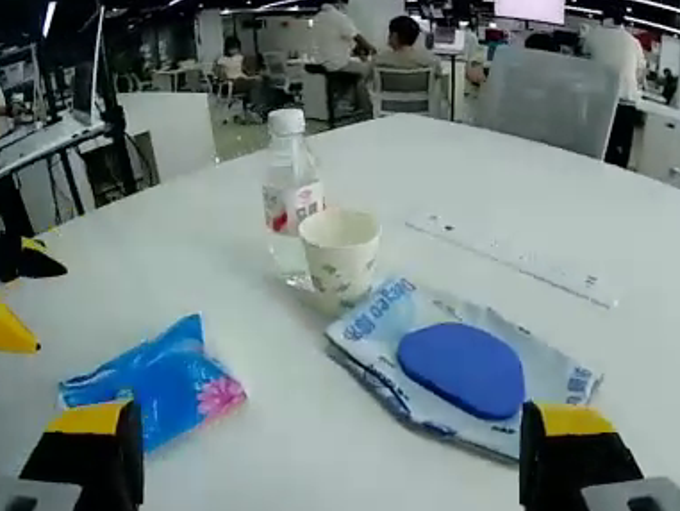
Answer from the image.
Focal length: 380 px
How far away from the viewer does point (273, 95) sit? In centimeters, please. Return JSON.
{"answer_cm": 426.9}
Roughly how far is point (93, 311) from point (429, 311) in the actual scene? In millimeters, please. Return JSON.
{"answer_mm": 361}
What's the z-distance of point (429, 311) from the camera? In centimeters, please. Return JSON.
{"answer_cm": 33.3}
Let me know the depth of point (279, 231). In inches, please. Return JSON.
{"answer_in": 14.4}
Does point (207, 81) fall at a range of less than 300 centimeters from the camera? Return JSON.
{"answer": false}
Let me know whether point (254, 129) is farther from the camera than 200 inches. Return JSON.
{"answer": false}
